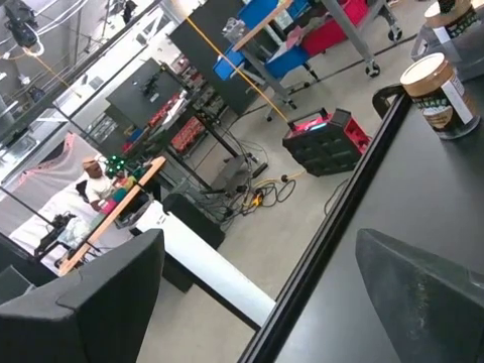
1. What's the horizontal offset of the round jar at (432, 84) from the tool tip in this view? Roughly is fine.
25 cm to the right, approximately.
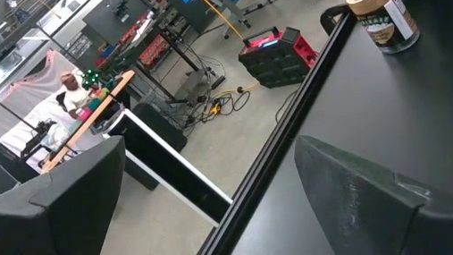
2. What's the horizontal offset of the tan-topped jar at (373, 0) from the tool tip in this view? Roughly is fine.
26 cm to the right, approximately.
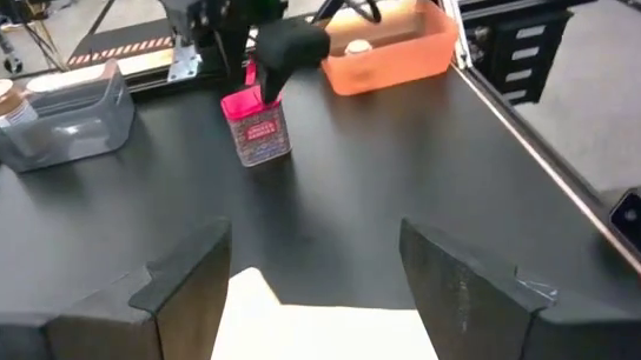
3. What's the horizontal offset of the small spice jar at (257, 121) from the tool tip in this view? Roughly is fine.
4 cm to the left, approximately.
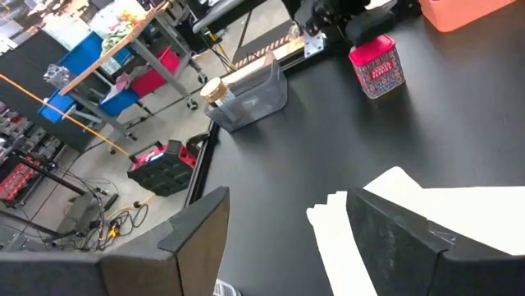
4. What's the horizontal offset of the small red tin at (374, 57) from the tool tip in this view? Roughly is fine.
16 cm to the right, approximately.
